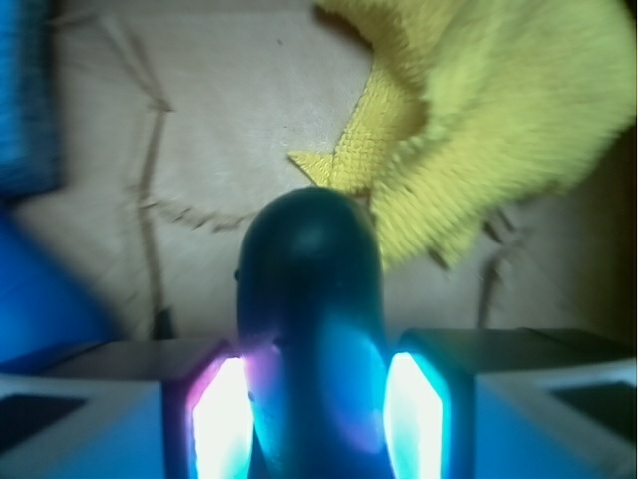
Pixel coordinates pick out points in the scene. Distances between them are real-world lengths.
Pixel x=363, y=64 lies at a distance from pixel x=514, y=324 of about ten centimetres.
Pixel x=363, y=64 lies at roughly eleven centimetres from the camera.
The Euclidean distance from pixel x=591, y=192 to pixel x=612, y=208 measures one centimetre.
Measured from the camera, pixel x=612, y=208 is eleven centimetres away.
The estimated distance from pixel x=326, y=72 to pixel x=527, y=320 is eleven centimetres.
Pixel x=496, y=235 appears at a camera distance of eleven centimetres.
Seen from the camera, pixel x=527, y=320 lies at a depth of eleven centimetres.
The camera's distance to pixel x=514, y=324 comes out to eleven centimetres.
